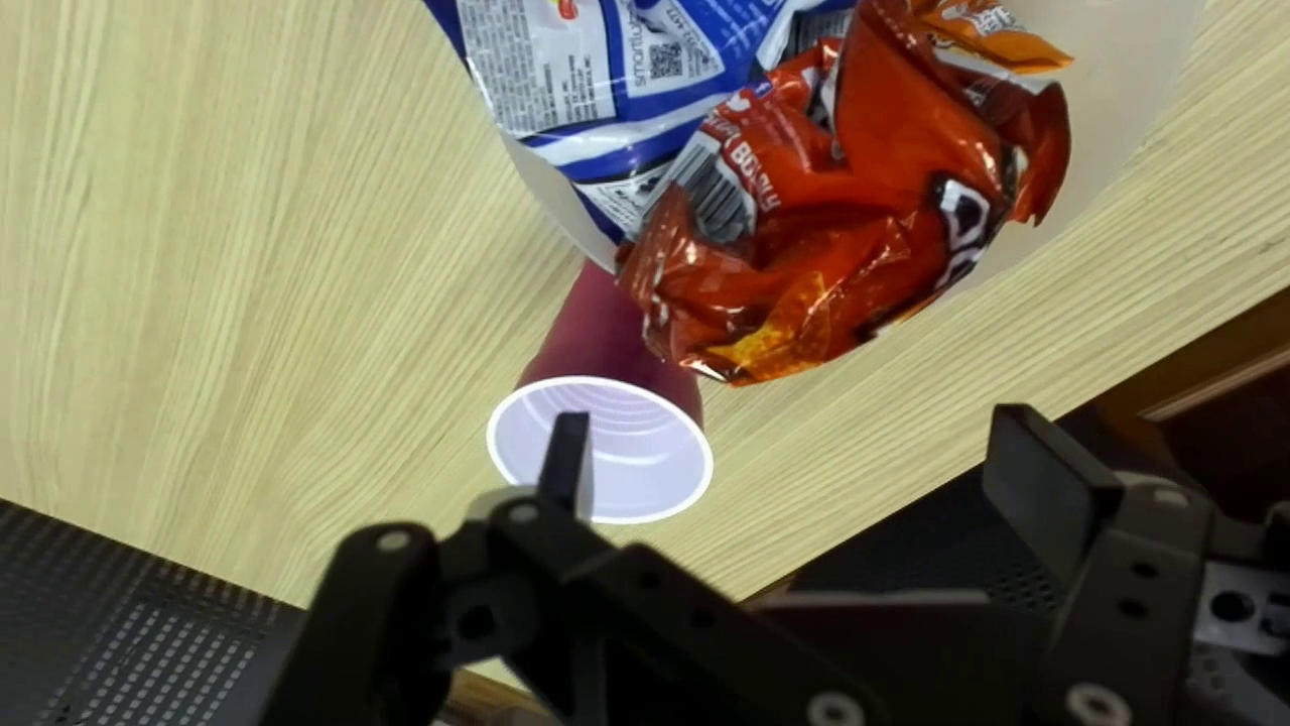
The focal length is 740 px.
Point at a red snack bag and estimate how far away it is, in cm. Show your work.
Position in the image: (849, 179)
Endpoints: (756, 84), (920, 306)
Size in the image = sqrt((920 - 756)^2 + (306 - 84)^2) = 276 px
Actual size ≈ 7.1 cm
Distance = focal length * actual size / size in the image = 740 * 7.1 / 276 = 19.0 cm
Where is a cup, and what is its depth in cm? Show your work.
Position in the image: (593, 374)
Endpoints: (532, 360), (712, 470)
Size in the image = sqrt((712 - 532)^2 + (470 - 360)^2) = 211 px
Actual size ≈ 8.5 cm
Distance = focal length * actual size / size in the image = 740 * 8.5 / 211 = 29.8 cm
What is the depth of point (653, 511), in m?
0.328
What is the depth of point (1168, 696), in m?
0.070
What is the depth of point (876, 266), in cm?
18.3
